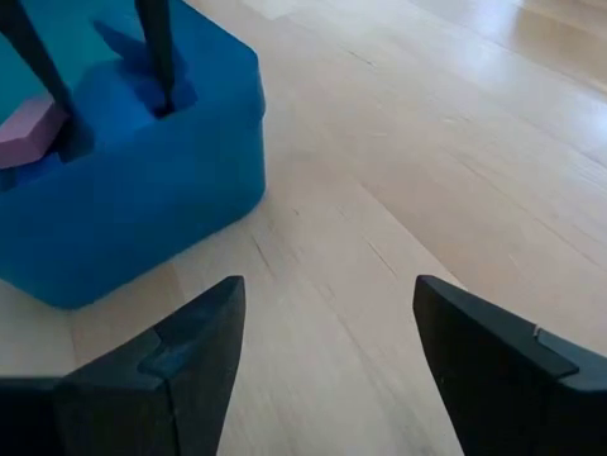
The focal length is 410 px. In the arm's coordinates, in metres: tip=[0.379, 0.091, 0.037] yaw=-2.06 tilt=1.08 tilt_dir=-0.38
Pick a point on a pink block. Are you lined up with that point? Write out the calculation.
Pink block: pixel (24, 133)
Spot straight below the gripper: (351, 364)
Gap right in the picture ≈ -0.150 m
Gap up in the picture ≈ 0.110 m
Picture right, in the arm's axes = (cos(yaw), sin(yaw)) = (cos(-2.06), sin(-2.06)) = (-0.470, -0.883)
Picture up, in the arm's axes = (-sin(yaw), cos(yaw)) = (0.883, -0.470)
Move = gap right * picture right + gap up * picture up = -0.150 * (-0.470, -0.883) + 0.110 * (0.883, -0.470) = (0.168, 0.081) m
New position = tip + move = (0.379, 0.091) + (0.168, 0.081) = (0.547, 0.172) m
Distance to move = sqrt(0.168^2 + 0.081^2) = 0.187 m
Lined up (within 0.02 m)? 0.187 >= 0.02, so no
